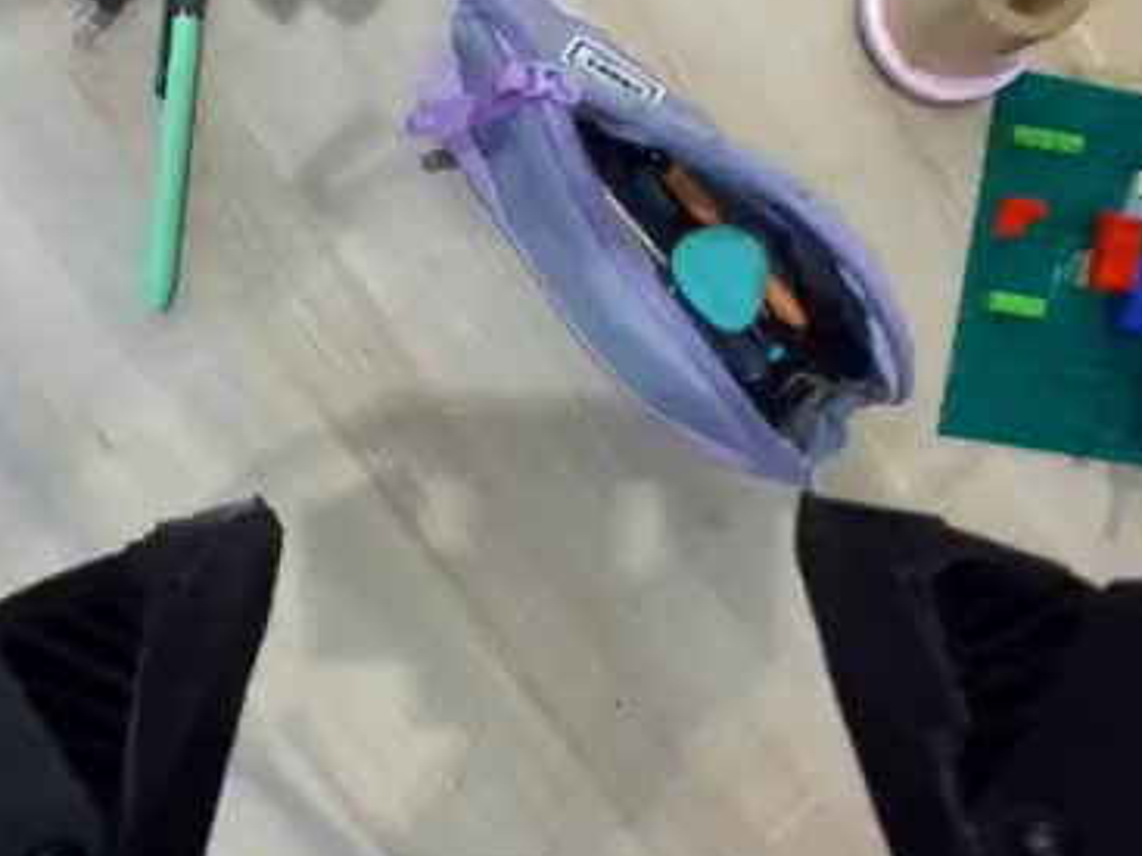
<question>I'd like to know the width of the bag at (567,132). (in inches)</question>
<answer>3.2 inches</answer>
